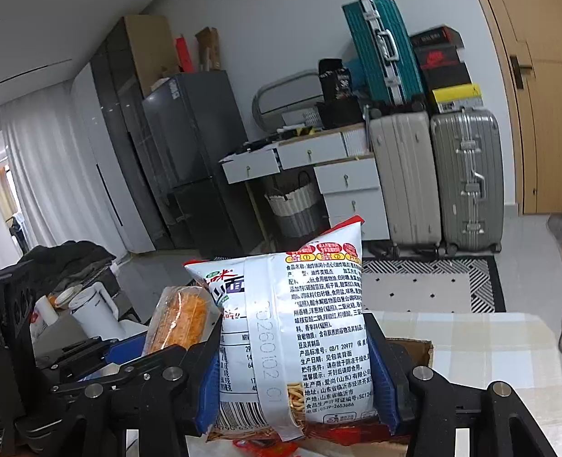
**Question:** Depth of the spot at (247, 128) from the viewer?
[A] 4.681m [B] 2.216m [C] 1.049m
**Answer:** B

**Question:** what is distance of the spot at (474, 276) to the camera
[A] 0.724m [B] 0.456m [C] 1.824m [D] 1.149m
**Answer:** D

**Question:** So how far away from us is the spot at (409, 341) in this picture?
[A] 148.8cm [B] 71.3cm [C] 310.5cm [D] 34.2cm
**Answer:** D

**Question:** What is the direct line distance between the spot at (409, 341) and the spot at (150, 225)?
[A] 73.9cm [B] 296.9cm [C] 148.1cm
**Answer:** B

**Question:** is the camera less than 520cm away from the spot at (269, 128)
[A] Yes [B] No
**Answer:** A

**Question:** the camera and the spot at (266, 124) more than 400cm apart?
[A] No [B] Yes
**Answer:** A

